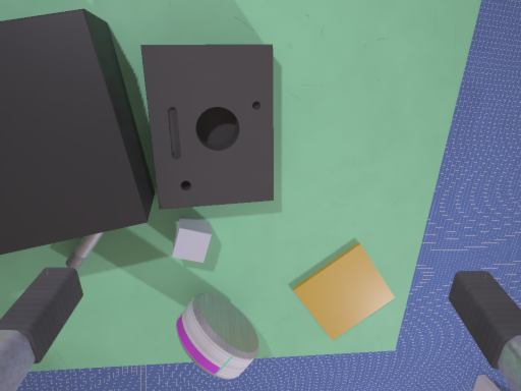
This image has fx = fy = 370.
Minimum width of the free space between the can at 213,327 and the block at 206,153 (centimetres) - 9.6 cm
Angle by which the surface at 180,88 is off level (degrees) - 0 deg
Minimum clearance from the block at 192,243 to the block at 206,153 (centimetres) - 2.0 cm
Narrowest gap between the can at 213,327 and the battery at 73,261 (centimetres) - 10.7 cm
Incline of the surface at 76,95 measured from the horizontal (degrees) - 0 deg
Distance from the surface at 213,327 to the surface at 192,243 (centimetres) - 7.9 cm
